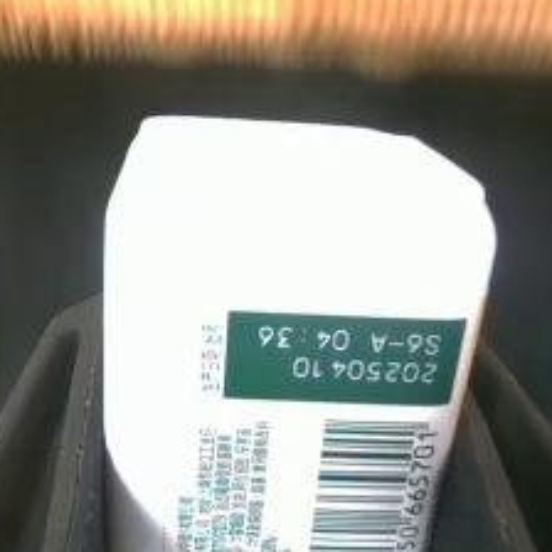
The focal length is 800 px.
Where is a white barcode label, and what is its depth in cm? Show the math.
Position in the image: (363, 466)
Edges: (314, 509), (410, 520)
Size in the image = √((410 − 314)² + (520 − 509)²) = 97 px
Physical size ≈ 1.1 cm
Depth = focal length × physical size / size in the image = 800 × 1.1 / 97 = 9.1 cm
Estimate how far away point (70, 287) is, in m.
0.23
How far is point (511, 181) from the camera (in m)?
0.21
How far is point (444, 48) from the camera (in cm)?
20.2
